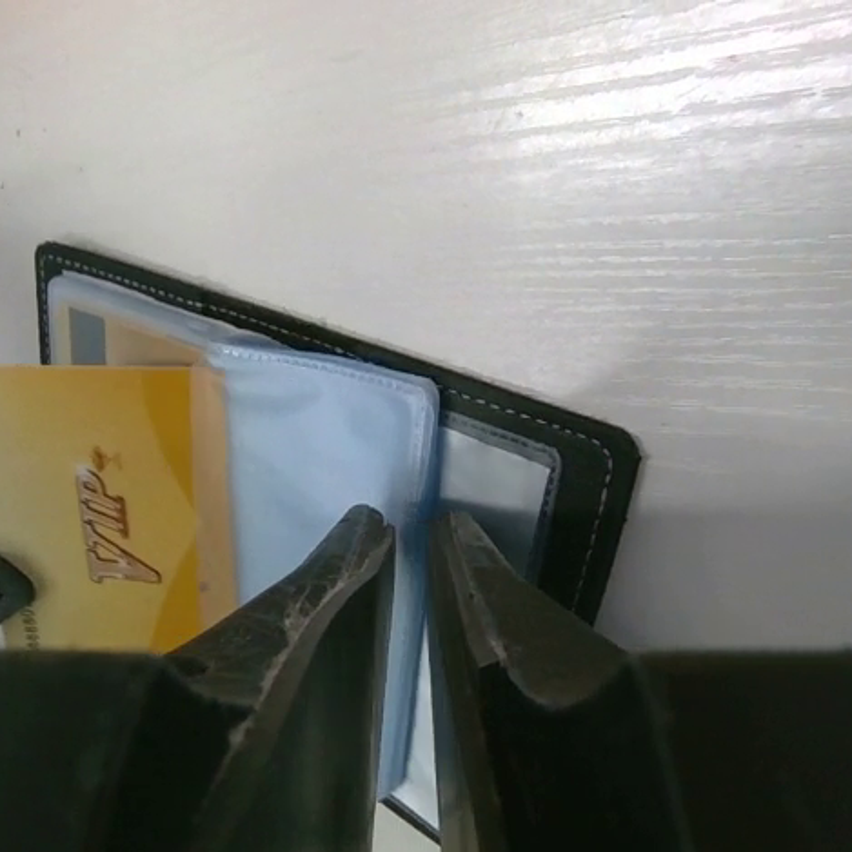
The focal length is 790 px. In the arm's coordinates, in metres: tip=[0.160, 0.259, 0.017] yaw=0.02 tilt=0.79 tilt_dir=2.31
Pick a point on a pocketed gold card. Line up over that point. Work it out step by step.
Pocketed gold card: at (104, 513)
Going straight down, the gripper lands at: (413, 526)
Gap right in the image ≈ -0.067 m
Gap up in the image ≈ -0.007 m
Image right, in the arm's axes = (cos(yaw), sin(yaw)) = (cos(0.02), sin(0.02)) = (1.000, 0.020)
Image up, in the arm's axes = (-sin(yaw), cos(yaw)) = (-0.020, 1.000)
Move = gap right · image right + gap up · image up = -0.067 · (1.000, 0.020) + (-0.007) · (-0.020, 1.000) = (-0.067, -0.008) m
New position = tip + move = (0.160, 0.259) + (-0.067, -0.008) = (0.093, 0.251) m
Distance to move = √((-0.067)² + (-0.008)²) = 0.067 m
Lined up before moving (within 0.02 m)? 0.067 ≥ 0.02, so no
